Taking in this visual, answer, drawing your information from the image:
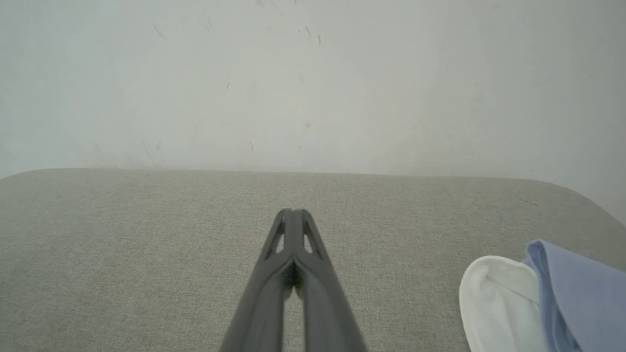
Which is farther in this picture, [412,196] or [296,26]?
[296,26]

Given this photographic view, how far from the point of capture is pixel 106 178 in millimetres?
469

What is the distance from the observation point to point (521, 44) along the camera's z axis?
0.452 metres

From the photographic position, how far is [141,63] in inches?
21.07

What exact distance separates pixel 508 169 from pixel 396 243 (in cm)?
40.2

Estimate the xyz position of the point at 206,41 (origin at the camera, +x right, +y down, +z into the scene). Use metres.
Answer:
(-0.197, -0.248, 0.501)

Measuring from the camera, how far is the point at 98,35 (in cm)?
51.6

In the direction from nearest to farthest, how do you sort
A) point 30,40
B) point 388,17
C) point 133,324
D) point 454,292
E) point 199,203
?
point 133,324 → point 454,292 → point 199,203 → point 388,17 → point 30,40

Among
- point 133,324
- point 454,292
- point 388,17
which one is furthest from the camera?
point 388,17

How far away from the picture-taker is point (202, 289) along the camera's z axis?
242 millimetres

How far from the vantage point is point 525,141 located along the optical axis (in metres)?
0.530

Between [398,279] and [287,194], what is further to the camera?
[287,194]

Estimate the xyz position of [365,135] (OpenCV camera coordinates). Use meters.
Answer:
(0.101, -0.080, 0.560)

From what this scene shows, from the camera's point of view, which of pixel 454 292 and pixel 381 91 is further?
pixel 381 91

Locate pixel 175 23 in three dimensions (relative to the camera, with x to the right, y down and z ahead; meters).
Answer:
(-0.250, -0.277, 0.490)

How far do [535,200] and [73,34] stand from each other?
0.860m

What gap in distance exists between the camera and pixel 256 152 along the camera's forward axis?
0.607 m

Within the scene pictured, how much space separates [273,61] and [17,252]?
457 mm

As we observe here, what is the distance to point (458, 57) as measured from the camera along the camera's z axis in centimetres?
47.2

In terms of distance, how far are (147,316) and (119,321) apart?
0.024 meters

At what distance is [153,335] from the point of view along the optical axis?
206mm

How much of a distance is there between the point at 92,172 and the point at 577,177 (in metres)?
0.939

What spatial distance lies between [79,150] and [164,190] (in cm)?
46.4
